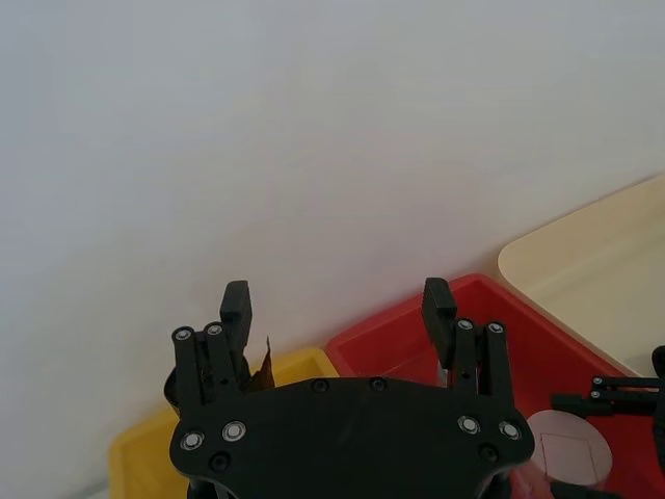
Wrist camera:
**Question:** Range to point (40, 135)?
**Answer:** 22.1 centimetres

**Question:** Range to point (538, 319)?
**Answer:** 37.8 centimetres

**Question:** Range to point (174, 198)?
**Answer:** 26.8 centimetres

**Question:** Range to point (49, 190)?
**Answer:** 23.0 centimetres

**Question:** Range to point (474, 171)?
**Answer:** 39.8 centimetres

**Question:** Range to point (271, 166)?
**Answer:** 29.3 centimetres

